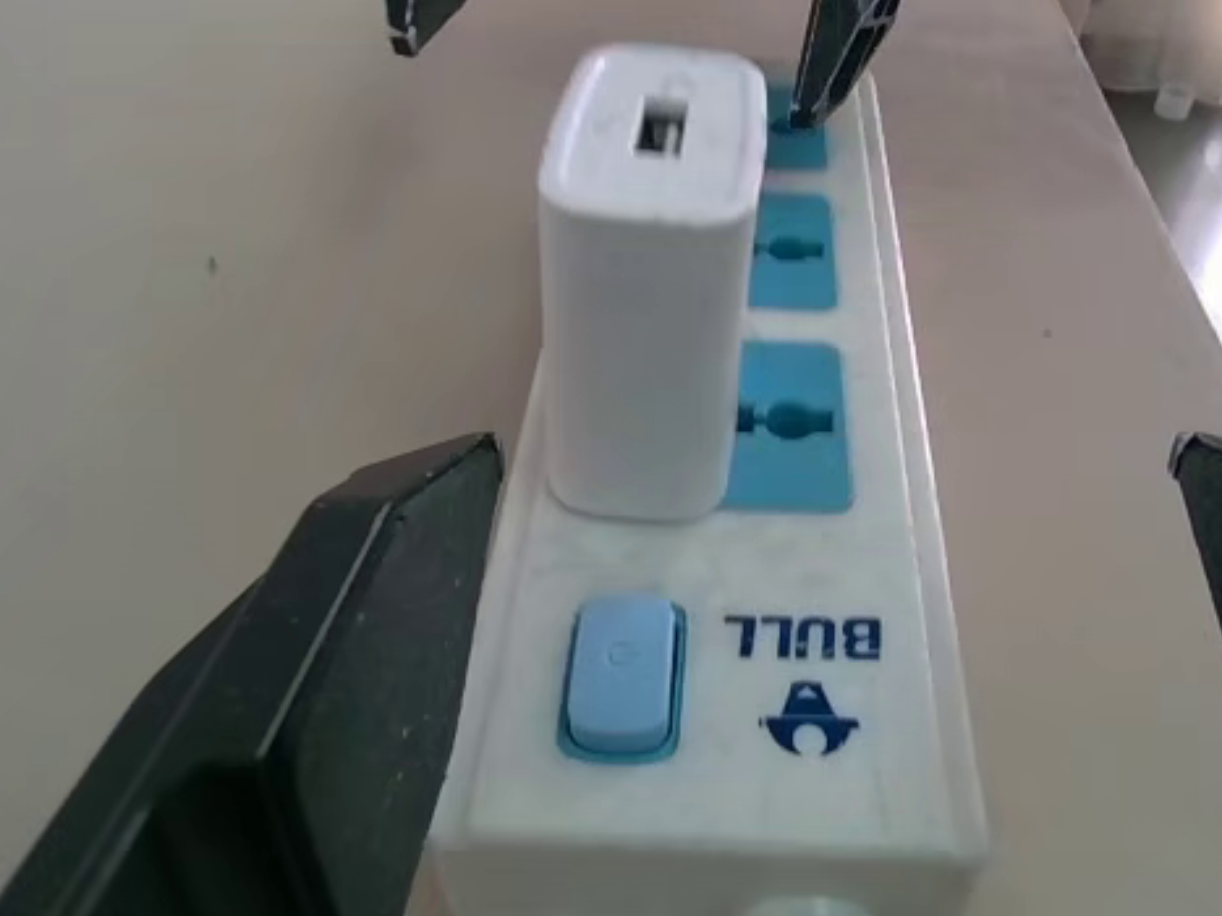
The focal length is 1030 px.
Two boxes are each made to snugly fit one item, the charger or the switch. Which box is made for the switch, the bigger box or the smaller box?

the smaller box

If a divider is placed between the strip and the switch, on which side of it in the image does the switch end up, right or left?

left

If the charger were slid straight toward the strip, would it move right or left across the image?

right

